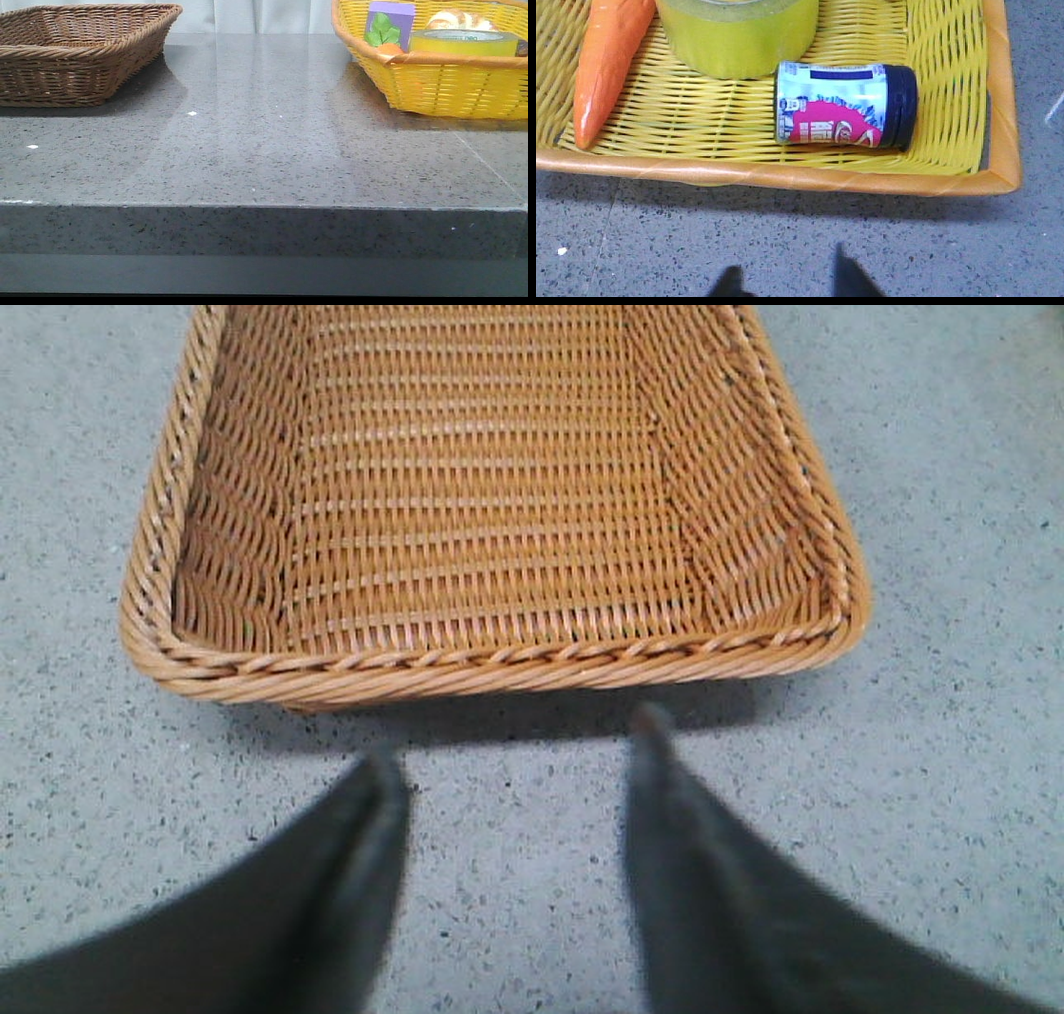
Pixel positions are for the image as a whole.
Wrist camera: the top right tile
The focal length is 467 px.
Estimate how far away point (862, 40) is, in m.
0.341
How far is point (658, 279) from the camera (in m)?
0.258
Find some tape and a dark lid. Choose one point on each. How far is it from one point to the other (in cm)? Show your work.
Tape: at (736, 11), depth ≈ 27.9 cm
Dark lid: at (900, 107), depth ≈ 25.4 cm
Offset in the image plane ≈ 11.0 cm
Depth offset = 27.9 - 25.4 = 2.5 cm
Straight-line distance = sqrt(offset in the image plane^2 + depth offset^2) = sqrt(11.0^2 + 2.5^2) = 11.3 cm
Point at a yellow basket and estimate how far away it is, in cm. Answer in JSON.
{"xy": [766, 176], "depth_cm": 21.5}
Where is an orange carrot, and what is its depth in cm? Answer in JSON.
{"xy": [608, 43], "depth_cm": 29.7}
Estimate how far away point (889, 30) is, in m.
0.346
